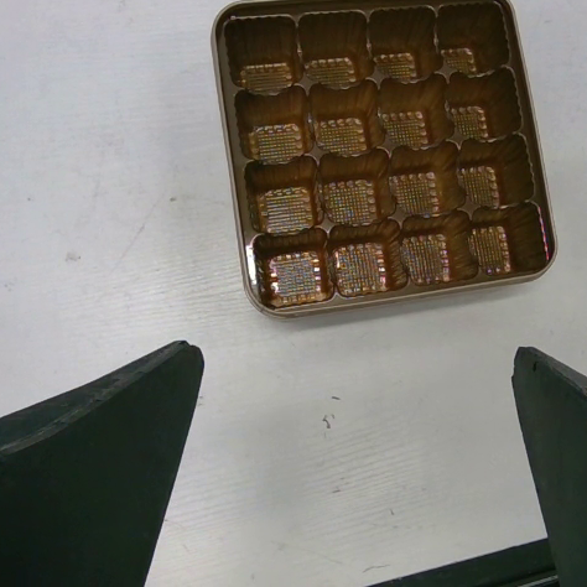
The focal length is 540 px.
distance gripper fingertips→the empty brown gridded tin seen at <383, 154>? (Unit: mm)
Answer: about 220 mm
